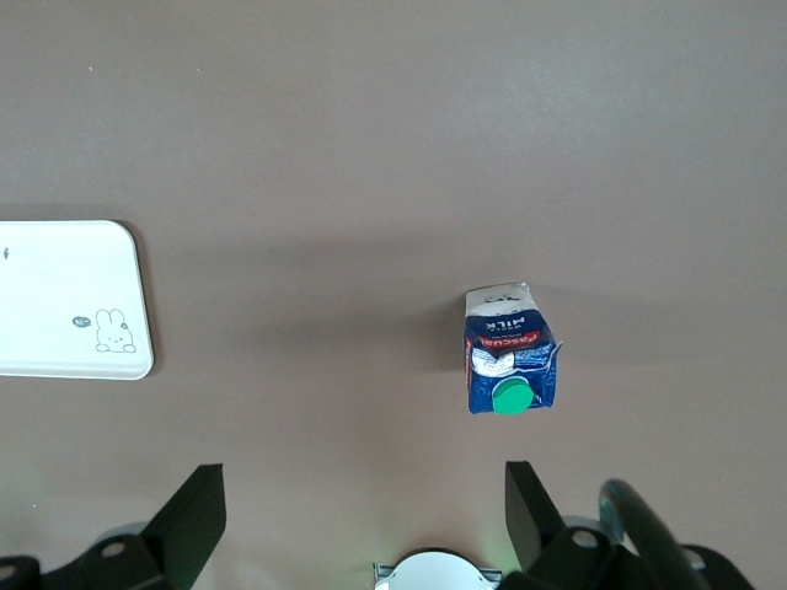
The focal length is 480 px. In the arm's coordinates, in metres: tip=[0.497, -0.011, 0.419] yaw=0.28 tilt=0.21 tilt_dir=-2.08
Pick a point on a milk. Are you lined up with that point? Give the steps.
Milk: pixel (510, 365)
Spot straight below the gripper: (435, 255)
Offset right in the image ≈ 0.073 m
Offset up in the image ≈ -0.054 m
Image right, in the arm's axes = (cos(yaw), sin(yaw)) = (cos(0.28), sin(0.28)) = (0.961, 0.276)
Image up, in the arm's axes = (-sin(yaw), cos(yaw)) = (-0.276, 0.961)
Move = offset right * image right + offset up * image up = 0.073 * (0.961, 0.276) + (-0.054) * (-0.276, 0.961) = (0.085, -0.032) m
Goal = tip + move = (0.497, -0.011) + (0.085, -0.032) = (0.582, -0.043) m
Distance to move = sqrt(0.085^2 + (-0.032)^2) = 0.091 m
Lined up (within 0.02 m)? 0.091 >= 0.02, so no
